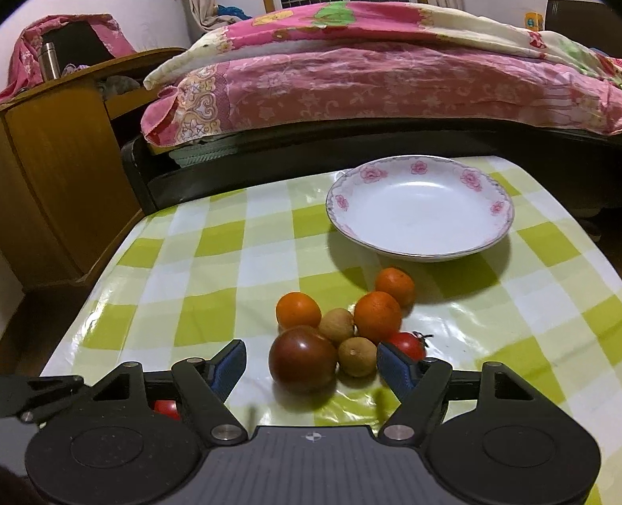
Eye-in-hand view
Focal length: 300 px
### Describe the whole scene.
A table with a green-and-white checked cloth holds a flower-patterned plate and a cluster of round produce in orange, brown and red. Behind it is a bed with pink patterned bedding, with a wooden desk to the left. Black gripper parts with blue tips reach in from the bottom of the view.

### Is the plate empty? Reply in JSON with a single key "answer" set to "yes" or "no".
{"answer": "yes"}

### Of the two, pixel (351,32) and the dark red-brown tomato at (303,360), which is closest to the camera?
dark red-brown tomato at (303,360)

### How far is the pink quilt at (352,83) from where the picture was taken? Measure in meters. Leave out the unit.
0.323

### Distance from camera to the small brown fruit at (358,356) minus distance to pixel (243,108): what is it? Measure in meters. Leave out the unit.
-0.181

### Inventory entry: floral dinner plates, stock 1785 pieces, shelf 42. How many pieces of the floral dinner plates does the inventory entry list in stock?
The entry lists 1785 pieces in stock.

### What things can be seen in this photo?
The photo shows a floral plate, orange, brown and red round produce, a checked tablecloth, a bed with pink bedding, a wooden desk and a black gripper.

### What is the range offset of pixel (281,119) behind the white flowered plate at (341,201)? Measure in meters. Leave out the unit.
0.063

